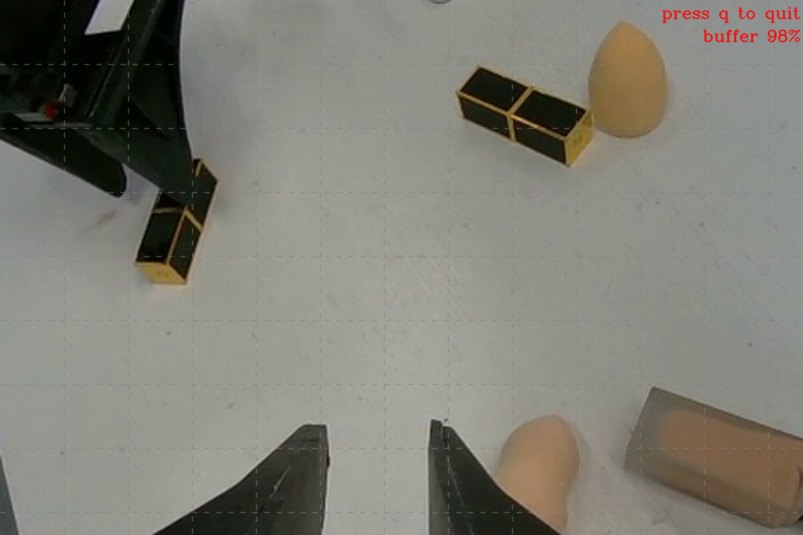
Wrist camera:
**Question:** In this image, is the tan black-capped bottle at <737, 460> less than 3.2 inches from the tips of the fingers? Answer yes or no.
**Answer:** No.

